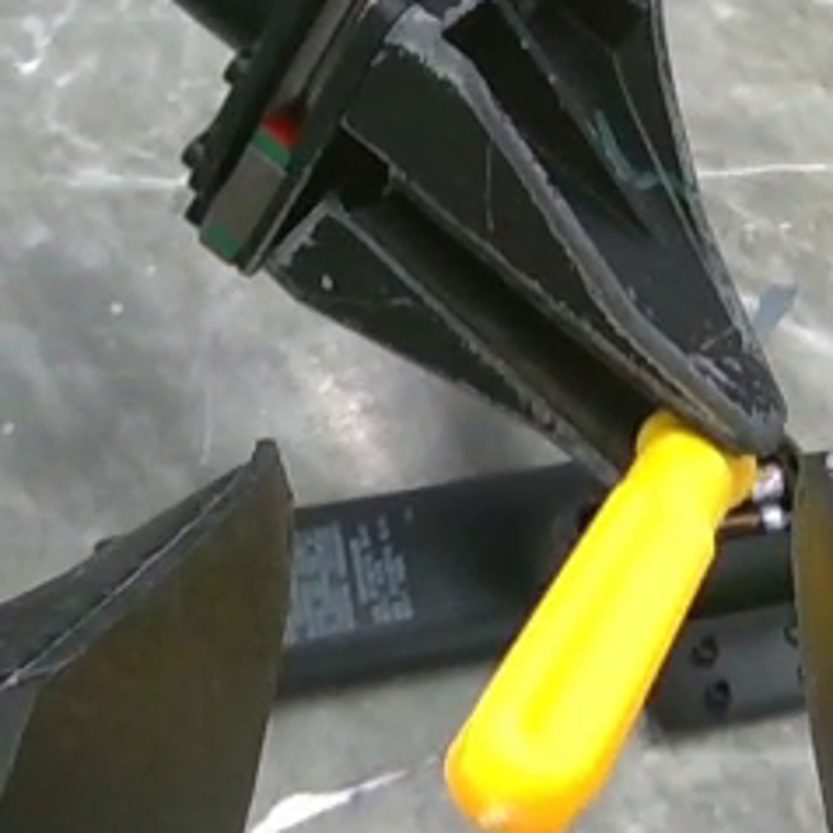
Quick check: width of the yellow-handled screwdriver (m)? 0.016m wide.
